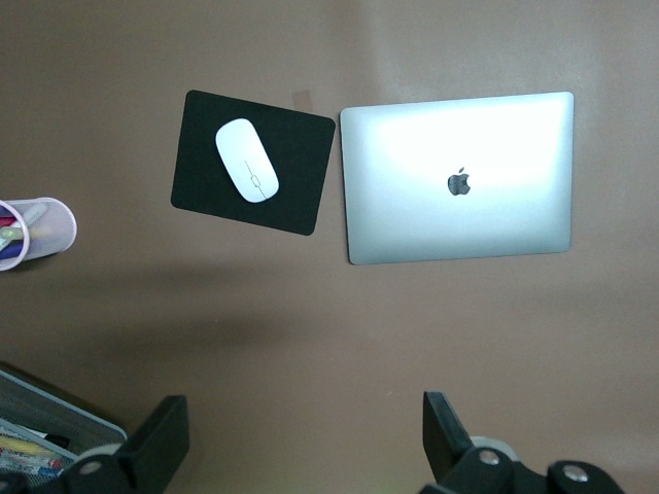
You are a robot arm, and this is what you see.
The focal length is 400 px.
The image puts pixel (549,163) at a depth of 0.52 m.
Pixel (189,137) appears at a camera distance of 0.54 m.
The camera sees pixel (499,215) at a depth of 0.53 m.
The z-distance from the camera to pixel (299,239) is 0.56 m.
